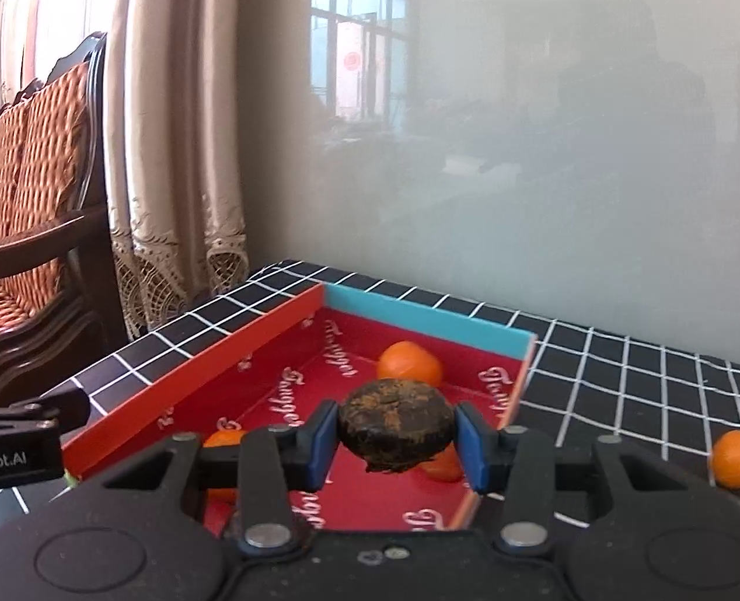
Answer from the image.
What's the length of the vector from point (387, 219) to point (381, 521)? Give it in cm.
Approx. 39.0 centimetres.
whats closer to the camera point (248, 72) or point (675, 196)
Point (675, 196).
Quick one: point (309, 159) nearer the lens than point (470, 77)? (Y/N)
N.
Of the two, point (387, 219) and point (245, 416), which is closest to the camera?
Point (245, 416).
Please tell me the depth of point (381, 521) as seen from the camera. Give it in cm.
Approx. 20.6 centimetres.
